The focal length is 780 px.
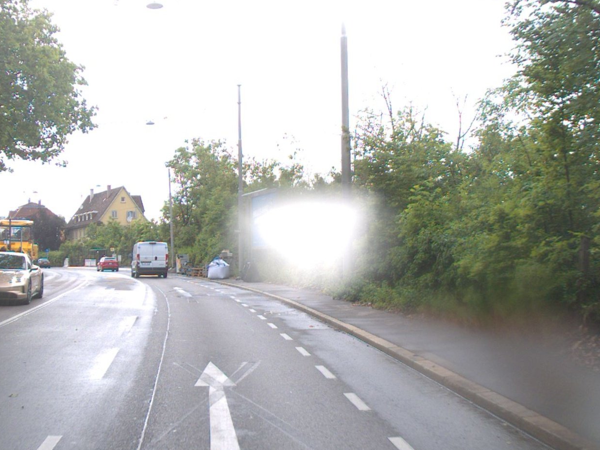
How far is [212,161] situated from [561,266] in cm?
6318

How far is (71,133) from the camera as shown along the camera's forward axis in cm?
2693

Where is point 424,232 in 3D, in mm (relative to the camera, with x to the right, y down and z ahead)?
(2571, 155, 16494)

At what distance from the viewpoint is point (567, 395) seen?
7.65m

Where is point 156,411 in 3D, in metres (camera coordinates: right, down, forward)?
(-1.37, 1.70, 7.37)

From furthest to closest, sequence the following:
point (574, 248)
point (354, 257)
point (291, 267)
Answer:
point (291, 267) > point (354, 257) > point (574, 248)

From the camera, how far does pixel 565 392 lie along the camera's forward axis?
308 inches

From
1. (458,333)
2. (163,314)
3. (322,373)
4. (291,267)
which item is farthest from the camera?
(291,267)

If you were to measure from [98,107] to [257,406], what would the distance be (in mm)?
18249

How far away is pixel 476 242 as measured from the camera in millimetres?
14338

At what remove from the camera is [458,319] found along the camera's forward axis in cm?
1424

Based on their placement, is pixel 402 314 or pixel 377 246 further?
pixel 377 246

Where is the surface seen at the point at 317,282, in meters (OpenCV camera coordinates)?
(0.64, 1.98, 28.22)

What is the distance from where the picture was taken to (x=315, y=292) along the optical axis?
2506 centimetres

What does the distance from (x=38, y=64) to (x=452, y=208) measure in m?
14.7

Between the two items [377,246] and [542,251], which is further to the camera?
[377,246]

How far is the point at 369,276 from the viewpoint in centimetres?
2100

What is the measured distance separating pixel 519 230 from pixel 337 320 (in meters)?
4.19

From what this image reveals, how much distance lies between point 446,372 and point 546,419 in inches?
105

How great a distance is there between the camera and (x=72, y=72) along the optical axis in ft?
76.4

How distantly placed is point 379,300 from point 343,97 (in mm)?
6554

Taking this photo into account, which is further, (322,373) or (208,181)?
(208,181)

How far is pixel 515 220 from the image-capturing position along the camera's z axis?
42.8 feet
